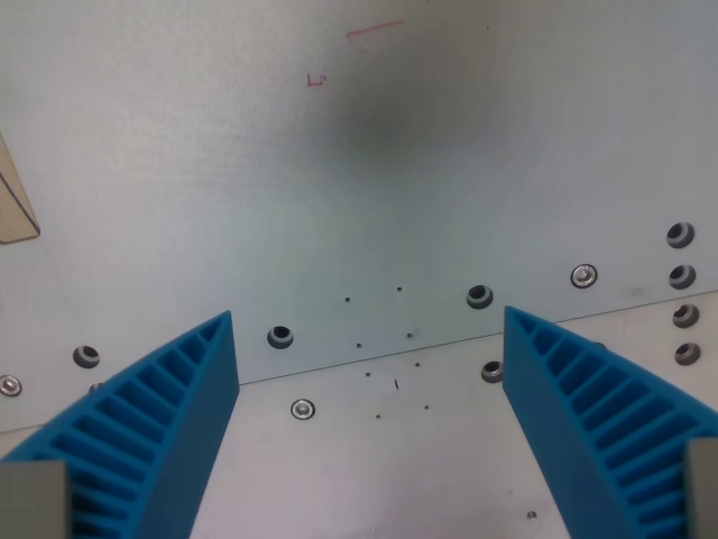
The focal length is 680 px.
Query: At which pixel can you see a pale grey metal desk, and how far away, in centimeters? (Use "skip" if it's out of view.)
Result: (224, 191), 32.5 centimetres
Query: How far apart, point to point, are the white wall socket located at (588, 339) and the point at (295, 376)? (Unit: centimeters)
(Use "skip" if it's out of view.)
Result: skip
